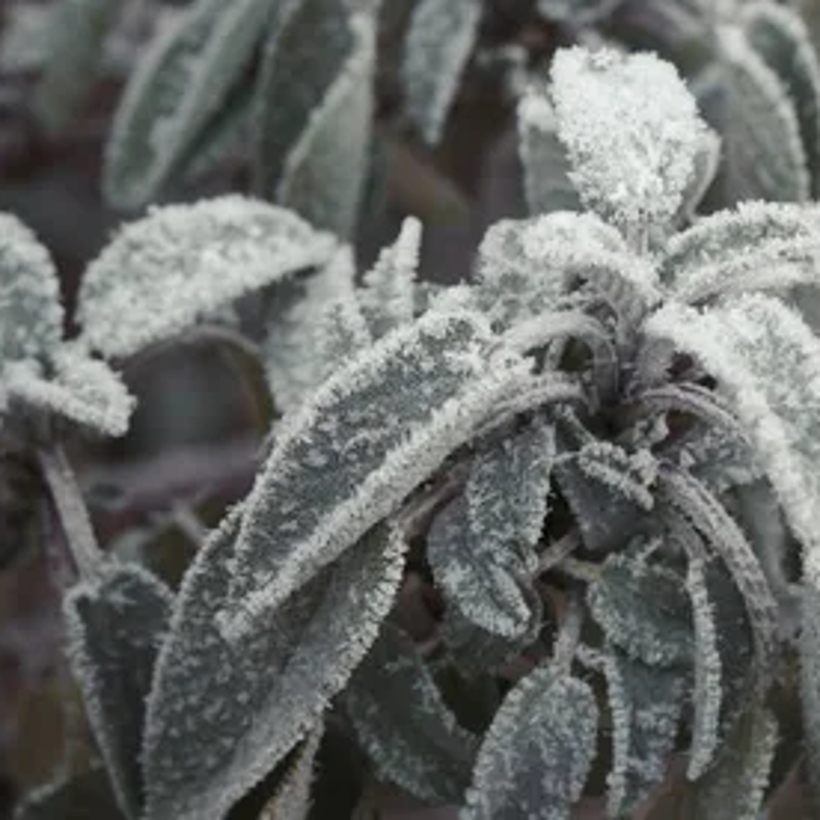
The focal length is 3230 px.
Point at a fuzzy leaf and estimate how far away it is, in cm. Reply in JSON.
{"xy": [363, 450], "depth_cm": 38.6}
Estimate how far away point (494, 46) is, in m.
0.482
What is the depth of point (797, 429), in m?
0.381
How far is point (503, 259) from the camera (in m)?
0.405
